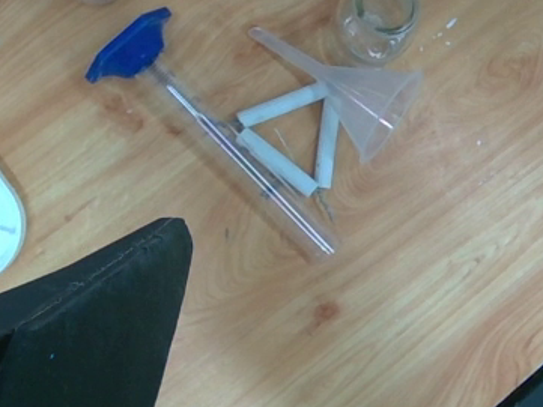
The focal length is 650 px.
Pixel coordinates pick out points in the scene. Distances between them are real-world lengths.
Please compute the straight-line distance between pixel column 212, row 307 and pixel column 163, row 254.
That's roughly 26.2 centimetres.
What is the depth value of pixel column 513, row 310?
The camera is 40.0 centimetres from pixel column 513, row 310.
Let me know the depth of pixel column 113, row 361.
Depth: 11.6 centimetres.
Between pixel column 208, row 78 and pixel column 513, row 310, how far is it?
Somewhere around 23.8 centimetres.
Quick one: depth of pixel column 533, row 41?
That's 39.9 centimetres.
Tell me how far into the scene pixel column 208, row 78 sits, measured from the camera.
39.4 centimetres, roughly.
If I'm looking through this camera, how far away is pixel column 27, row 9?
Maybe 39.0 centimetres.
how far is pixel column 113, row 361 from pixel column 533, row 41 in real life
It comes to 36.9 centimetres.
